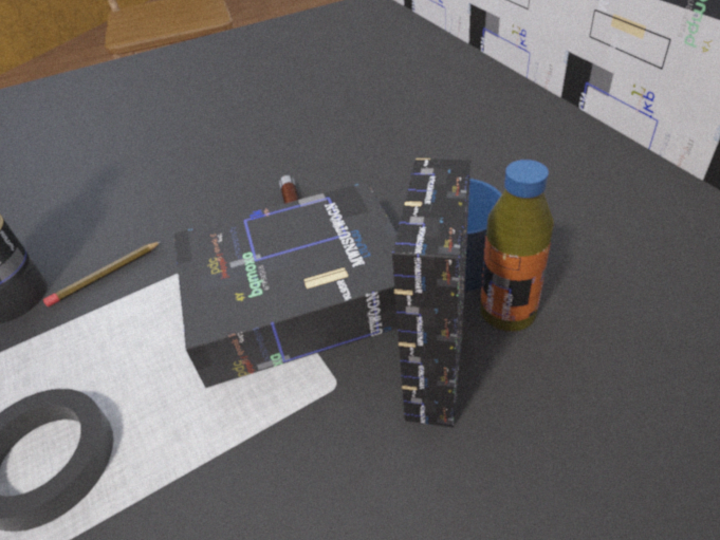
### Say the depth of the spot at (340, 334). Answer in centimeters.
49.1 centimetres

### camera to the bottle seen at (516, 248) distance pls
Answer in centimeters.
42.6 centimetres

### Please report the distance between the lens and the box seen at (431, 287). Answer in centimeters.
32.6 centimetres

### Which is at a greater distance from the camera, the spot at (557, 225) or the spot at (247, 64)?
the spot at (247, 64)

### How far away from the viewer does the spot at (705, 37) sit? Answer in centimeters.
55.6 centimetres

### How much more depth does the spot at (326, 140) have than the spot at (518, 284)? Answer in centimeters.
31.1 centimetres

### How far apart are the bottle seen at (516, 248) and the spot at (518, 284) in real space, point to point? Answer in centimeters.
4.0 centimetres

